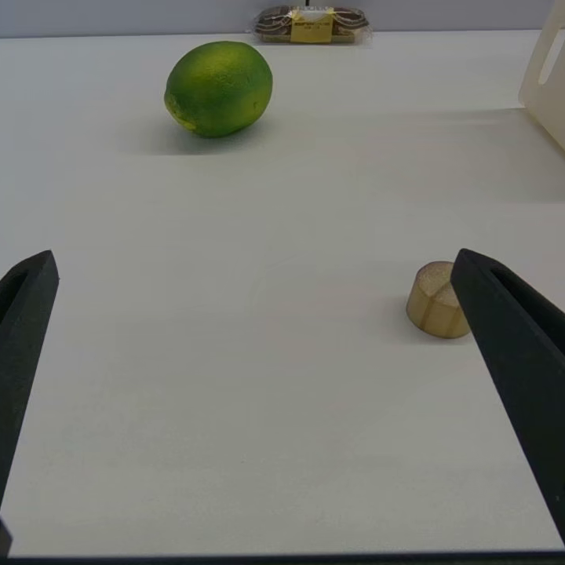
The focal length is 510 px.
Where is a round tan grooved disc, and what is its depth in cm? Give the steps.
Position in the image: (434, 301)
Opposite edges: (424, 265), (442, 338)
Span in pixels = √((442 − 424)² + (338 − 265)²) = 75 px
True span ≈ 3.5 cm
Depth = focal length × true span / span in pixels = 510 × 3.5 / 75 = 23.8 cm
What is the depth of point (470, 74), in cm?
47.4
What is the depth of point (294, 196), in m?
0.32
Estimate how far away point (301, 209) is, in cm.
31.3
